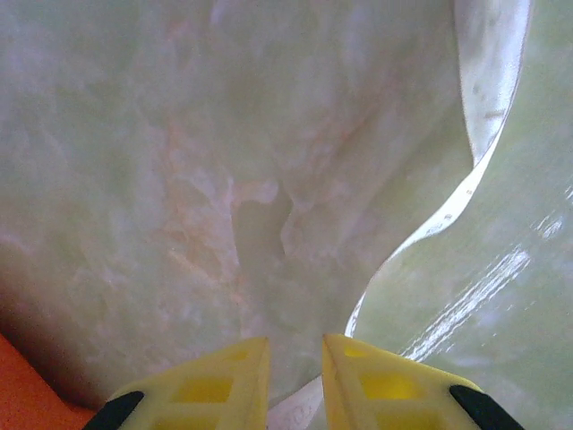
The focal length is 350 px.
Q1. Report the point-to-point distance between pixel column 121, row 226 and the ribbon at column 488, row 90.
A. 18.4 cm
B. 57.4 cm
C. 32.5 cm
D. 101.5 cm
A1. A

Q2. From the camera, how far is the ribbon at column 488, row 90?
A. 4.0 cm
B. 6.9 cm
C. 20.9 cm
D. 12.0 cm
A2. D

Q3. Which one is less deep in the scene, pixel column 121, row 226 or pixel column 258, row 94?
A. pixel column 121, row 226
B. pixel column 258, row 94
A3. B

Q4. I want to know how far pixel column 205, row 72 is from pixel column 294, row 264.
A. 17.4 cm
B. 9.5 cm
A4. B

